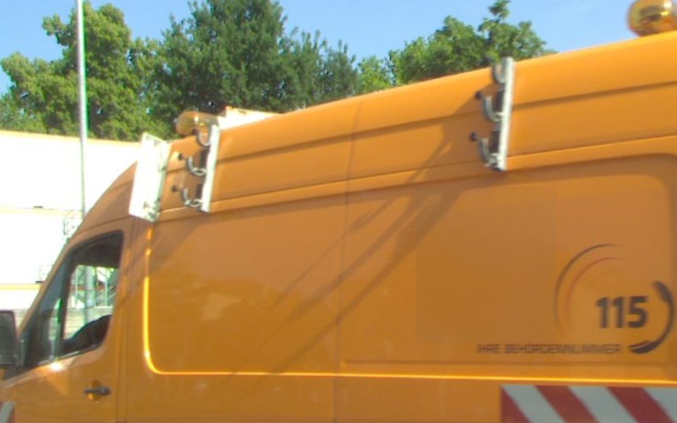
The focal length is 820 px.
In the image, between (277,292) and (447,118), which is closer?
(447,118)

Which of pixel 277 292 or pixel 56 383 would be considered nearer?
pixel 277 292

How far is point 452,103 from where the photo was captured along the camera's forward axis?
11.5 ft

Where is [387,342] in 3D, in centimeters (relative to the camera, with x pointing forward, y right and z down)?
(342, 20, 52)

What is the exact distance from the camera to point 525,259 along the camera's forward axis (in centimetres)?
312

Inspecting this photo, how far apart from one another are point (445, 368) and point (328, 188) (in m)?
1.03

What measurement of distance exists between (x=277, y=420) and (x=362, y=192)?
107 cm

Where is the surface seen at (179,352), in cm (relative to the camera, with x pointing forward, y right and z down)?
(432, -81, 70)

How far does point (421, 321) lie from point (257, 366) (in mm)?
956

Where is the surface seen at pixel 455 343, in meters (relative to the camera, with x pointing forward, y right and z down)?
(3.20, 0.46, 0.50)

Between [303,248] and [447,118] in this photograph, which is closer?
[447,118]

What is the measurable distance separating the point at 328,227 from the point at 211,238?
80 cm

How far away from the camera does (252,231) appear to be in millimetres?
4123

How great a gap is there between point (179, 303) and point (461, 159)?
5.93ft

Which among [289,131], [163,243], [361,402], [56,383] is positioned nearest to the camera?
[361,402]

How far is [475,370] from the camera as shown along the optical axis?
10.2 ft

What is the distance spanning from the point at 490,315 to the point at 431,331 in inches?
10.9

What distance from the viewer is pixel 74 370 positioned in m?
4.92

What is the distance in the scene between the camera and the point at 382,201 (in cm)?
361

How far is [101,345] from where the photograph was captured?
553cm

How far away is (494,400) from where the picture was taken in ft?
9.84

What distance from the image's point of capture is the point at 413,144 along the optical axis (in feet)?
11.6

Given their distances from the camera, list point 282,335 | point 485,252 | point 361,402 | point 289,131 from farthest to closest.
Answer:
1. point 289,131
2. point 282,335
3. point 361,402
4. point 485,252
